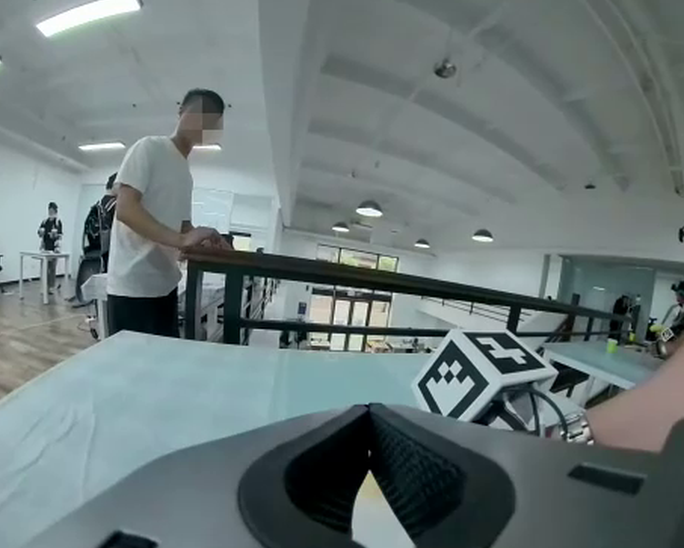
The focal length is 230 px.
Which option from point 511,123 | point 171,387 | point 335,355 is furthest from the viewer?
point 511,123

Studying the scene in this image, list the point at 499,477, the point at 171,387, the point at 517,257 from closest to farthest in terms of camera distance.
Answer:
the point at 499,477
the point at 171,387
the point at 517,257

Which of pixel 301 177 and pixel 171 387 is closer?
pixel 171 387

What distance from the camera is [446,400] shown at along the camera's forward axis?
13.4 centimetres

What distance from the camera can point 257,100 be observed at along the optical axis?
10.322 ft

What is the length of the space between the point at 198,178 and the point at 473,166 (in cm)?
567.3

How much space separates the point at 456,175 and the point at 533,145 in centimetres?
168.7

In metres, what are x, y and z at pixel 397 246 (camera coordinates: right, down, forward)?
(1.598, -0.806, 6.449)

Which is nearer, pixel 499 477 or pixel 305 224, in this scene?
pixel 499 477

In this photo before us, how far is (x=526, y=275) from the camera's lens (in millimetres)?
4677

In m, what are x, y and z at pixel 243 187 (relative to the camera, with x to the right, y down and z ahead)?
(-2.112, -1.862, 4.700)

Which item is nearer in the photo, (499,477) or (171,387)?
(499,477)

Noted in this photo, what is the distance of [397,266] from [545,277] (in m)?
3.953

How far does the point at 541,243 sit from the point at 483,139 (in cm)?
297.3

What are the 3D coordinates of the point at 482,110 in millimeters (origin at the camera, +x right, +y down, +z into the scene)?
(1946, -2450, 2619)

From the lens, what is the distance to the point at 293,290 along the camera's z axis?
6.282 meters

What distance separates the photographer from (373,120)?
11.039 ft

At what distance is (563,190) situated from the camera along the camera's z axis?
3637 mm

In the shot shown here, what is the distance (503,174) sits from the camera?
12.669 feet

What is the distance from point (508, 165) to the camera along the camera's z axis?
3577mm

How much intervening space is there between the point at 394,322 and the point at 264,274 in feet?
19.862

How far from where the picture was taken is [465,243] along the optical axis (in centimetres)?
570.4

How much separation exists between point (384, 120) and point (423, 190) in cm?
233.1
